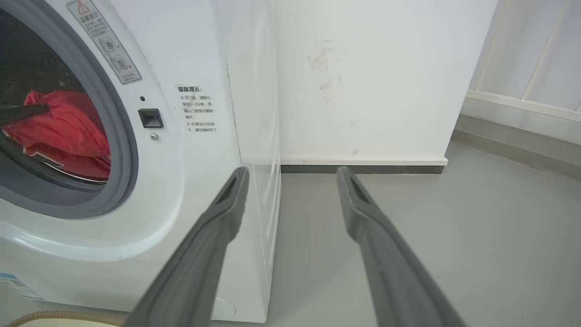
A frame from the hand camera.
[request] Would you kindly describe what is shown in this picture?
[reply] The picture shows a white front-loading machine on the left with fabric inside its round opening, a pale wall with faint smudges behind it, and two gripper fingers extending over a smooth floor.
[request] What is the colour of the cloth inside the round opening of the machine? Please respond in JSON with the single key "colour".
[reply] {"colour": "red"}
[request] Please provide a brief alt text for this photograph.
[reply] A robotic gripper is positioned in front of a front-loading washing machine on a grey floor.
[request] The surface at 97,12 — depth in cm? No need to be exact. Leave out the unit.
[reply] 20
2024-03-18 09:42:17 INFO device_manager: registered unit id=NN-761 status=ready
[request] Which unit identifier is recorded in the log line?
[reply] NN-761
